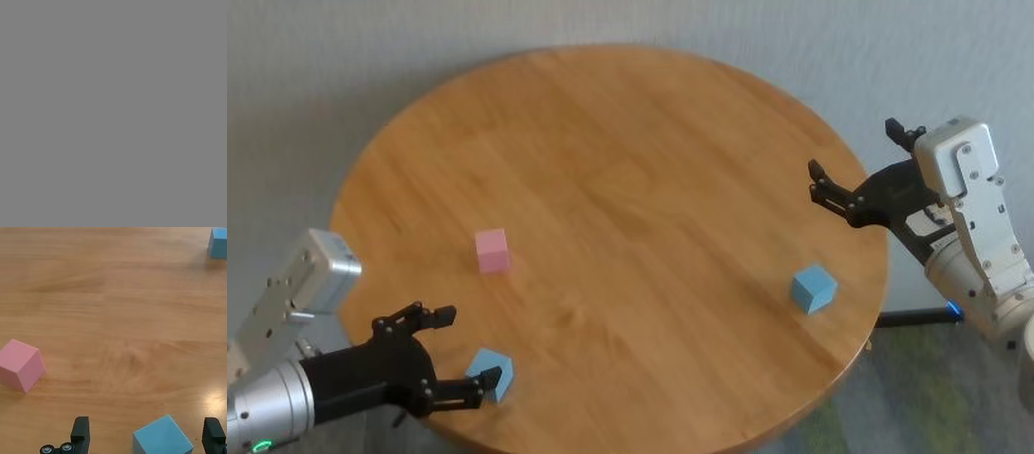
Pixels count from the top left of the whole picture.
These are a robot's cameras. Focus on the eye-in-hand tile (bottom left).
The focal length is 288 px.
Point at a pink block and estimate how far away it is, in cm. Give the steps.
Location: (18, 364)
Edges: (1, 349), (37, 381)
Size in pixels = sqrt((37 - 1)^2 + (381 - 349)^2) = 48 px
True size: about 4.2 cm
Distance = focal length * true size / size in pixels = 288 * 4.2 / 48 = 25.2 cm
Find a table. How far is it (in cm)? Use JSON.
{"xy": [118, 284], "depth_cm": 36.7}
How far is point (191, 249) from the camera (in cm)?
42.6
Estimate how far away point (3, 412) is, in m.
0.243
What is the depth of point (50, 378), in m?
0.267
